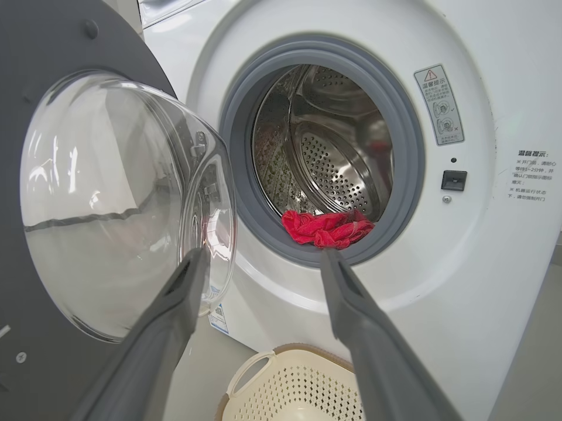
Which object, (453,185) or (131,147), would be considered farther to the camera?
(453,185)

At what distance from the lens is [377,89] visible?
13.58 inches

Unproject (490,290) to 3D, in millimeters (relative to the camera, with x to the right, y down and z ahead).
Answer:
(231, 89, 332)

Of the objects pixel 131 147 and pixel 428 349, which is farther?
pixel 428 349

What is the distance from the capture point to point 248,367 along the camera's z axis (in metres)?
0.474

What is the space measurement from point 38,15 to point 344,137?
2.171 ft

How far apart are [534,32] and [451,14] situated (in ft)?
0.221

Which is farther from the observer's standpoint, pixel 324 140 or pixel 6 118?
pixel 324 140

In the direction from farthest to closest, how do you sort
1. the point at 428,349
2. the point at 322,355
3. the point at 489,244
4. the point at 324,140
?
the point at 324,140 > the point at 322,355 > the point at 428,349 > the point at 489,244

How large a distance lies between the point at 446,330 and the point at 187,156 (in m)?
0.387

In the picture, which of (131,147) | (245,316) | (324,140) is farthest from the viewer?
(324,140)

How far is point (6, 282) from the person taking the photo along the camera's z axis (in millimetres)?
168

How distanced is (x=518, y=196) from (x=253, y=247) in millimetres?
400

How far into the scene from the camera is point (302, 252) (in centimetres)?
50.5

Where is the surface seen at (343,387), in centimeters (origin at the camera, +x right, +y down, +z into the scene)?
(11.1, 31.7, 50.0)

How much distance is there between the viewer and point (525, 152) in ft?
0.915

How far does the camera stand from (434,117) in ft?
1.070

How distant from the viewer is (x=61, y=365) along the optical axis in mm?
196

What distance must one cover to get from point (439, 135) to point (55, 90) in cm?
36.6

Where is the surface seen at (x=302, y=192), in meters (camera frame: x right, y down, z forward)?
(0.056, -0.054, 0.862)

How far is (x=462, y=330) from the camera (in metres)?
0.365

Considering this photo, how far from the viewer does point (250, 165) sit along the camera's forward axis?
575mm

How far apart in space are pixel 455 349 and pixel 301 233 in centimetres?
28.3
